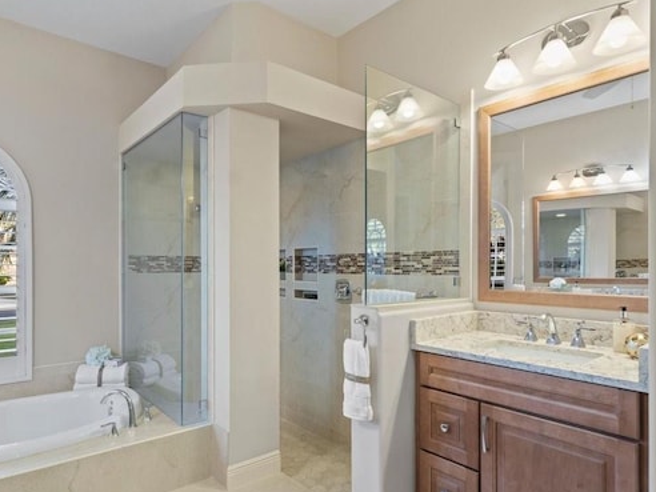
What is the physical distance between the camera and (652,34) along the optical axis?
1188 millimetres

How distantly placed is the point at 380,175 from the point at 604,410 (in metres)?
1.30

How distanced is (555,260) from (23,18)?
364 centimetres

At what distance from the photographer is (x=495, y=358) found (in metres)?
1.70

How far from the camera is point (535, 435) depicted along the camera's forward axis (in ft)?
5.24

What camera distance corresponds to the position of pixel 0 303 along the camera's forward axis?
284 cm

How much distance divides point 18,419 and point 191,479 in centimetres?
122

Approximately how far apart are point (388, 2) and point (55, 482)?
330cm

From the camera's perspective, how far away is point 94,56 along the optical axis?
128 inches

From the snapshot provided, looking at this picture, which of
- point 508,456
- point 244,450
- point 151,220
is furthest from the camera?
point 151,220

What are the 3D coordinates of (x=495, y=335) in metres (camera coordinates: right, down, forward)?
(0.84, 0.45, 2.19)

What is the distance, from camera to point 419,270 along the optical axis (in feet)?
7.59

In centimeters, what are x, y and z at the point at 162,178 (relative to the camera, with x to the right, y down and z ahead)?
(-113, -46, 289)

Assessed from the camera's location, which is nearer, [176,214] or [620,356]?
[620,356]

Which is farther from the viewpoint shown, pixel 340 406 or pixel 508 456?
pixel 340 406

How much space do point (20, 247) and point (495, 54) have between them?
3.25m

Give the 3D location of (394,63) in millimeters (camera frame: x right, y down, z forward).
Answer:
(424, -1185, 2823)

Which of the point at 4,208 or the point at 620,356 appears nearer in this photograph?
the point at 620,356

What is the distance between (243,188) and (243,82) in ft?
1.92

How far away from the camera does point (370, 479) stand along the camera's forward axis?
1.90 metres

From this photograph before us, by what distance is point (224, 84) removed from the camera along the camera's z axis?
2383 millimetres

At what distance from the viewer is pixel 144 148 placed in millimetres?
3095

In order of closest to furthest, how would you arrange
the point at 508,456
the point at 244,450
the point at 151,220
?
the point at 508,456
the point at 244,450
the point at 151,220
